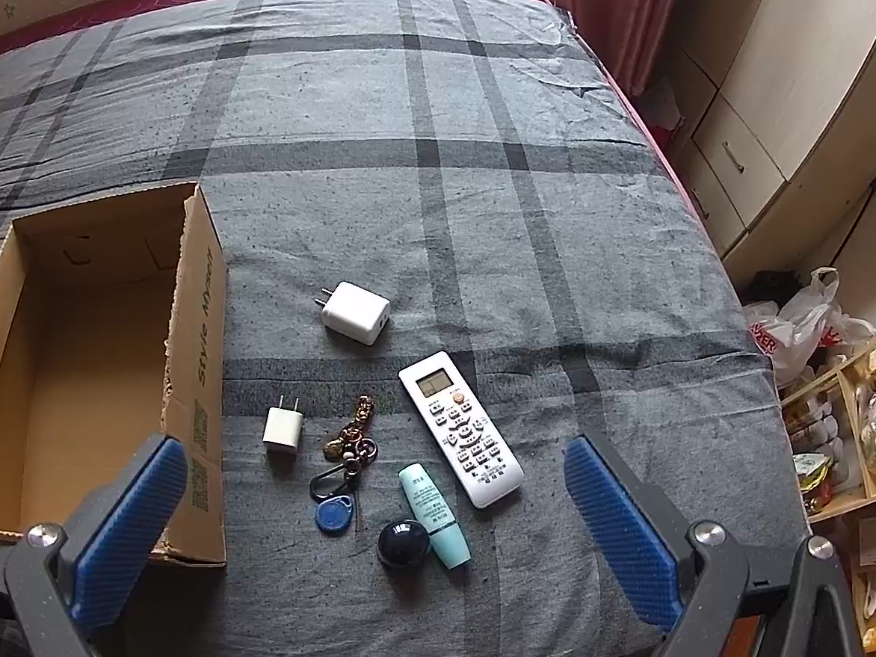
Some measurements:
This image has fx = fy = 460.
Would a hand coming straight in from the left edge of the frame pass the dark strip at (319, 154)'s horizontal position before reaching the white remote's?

yes

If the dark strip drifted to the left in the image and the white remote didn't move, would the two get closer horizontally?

no

